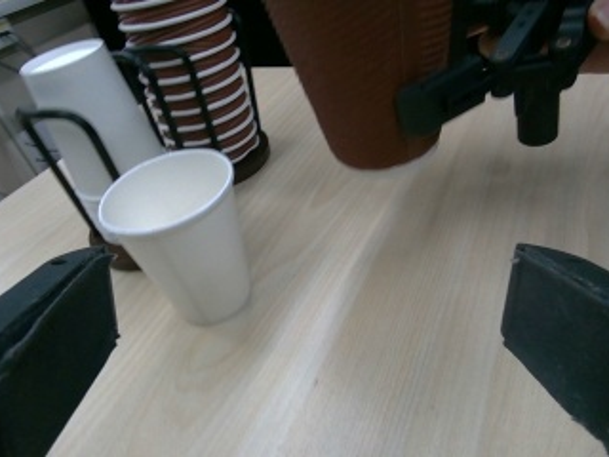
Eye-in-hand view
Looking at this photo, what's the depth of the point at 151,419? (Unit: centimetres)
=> 21.7
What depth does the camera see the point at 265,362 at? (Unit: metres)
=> 0.234
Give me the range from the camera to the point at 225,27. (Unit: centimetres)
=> 31.9
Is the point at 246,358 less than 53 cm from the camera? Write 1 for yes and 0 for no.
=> 1
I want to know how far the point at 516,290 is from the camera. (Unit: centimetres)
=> 8.8
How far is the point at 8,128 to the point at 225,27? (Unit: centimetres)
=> 145.1
